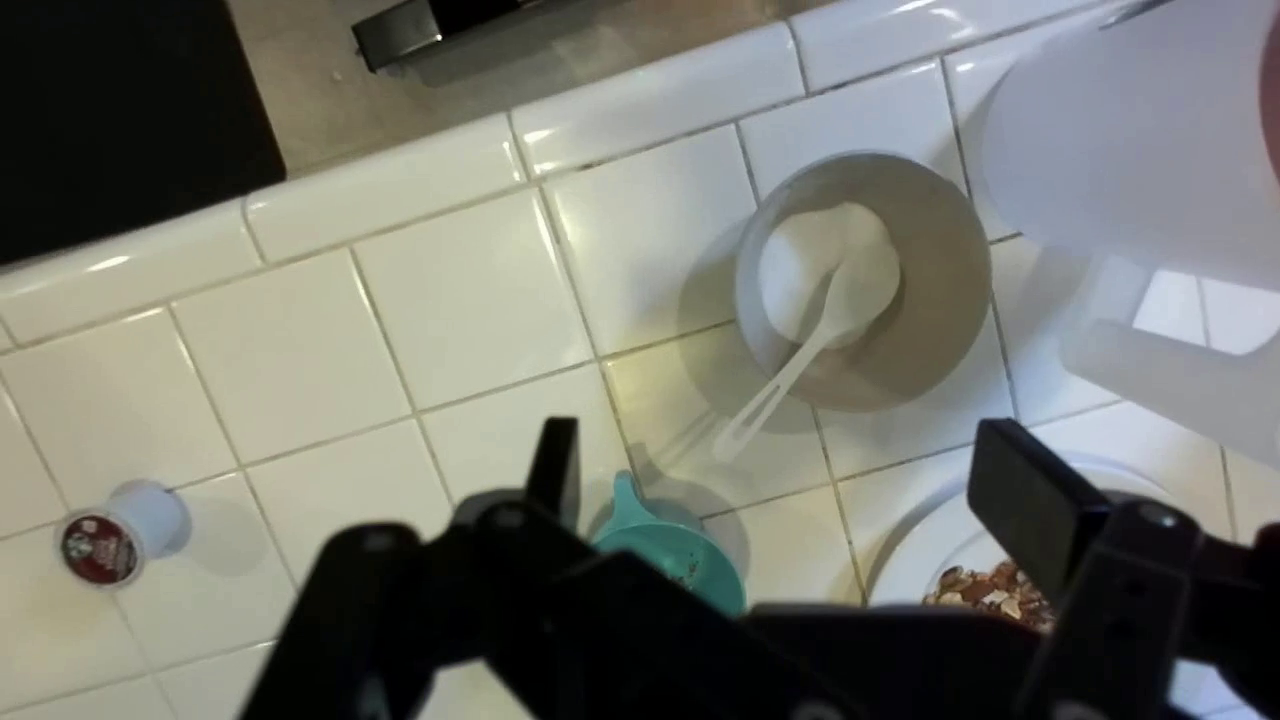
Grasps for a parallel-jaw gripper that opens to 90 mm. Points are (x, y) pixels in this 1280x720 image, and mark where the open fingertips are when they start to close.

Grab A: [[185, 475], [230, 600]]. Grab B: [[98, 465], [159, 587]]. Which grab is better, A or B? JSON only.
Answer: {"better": "B", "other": "slips"}

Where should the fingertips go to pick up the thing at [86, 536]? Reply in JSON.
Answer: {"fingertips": [[97, 479], [175, 571]]}

